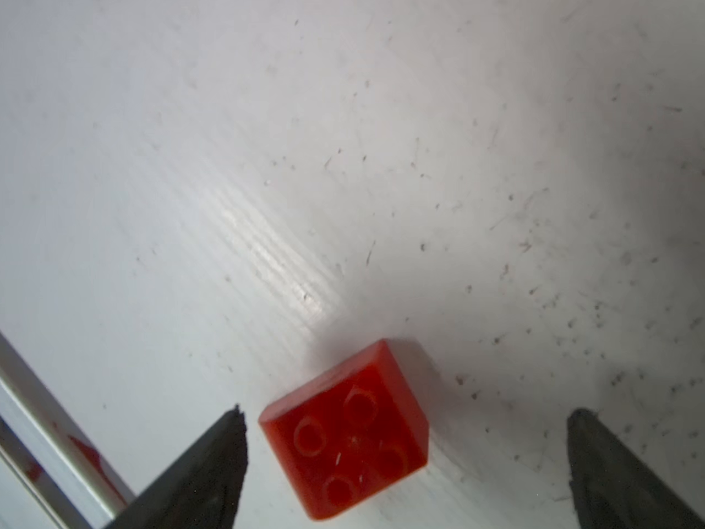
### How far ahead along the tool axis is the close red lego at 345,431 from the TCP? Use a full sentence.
The close red lego at 345,431 lies ahead of the gripper tips, along the gripper axis, by 0.006 m.

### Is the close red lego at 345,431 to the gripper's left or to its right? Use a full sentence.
Compared with the jaws, the close red lego at 345,431 is off to the left.

